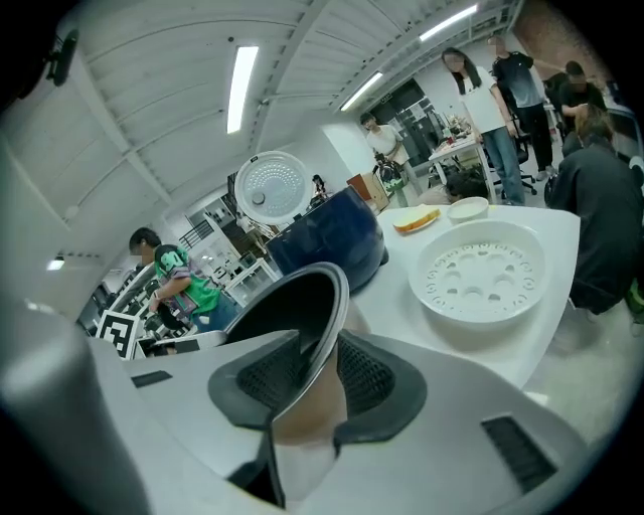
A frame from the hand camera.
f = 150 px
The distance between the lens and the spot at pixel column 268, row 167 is 0.48 m.
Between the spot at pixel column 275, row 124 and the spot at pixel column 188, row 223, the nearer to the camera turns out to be the spot at pixel column 275, row 124.
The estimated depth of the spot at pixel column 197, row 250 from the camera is 4.50 m.
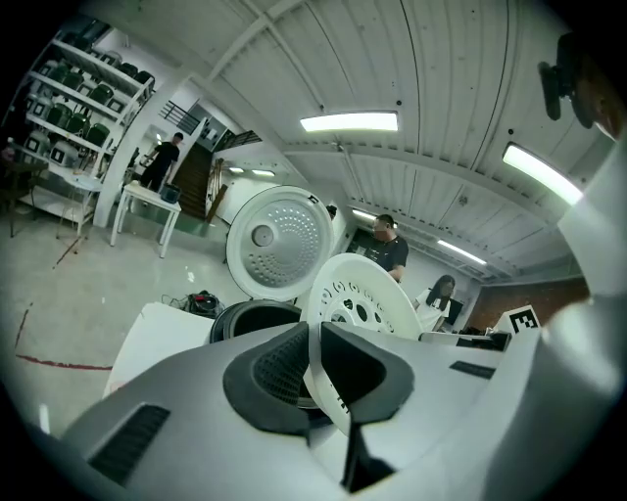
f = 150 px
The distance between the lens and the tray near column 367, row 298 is 0.19 m.
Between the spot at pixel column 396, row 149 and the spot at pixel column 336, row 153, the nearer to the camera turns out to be the spot at pixel column 396, row 149.
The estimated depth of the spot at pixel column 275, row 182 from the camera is 4.28 m.
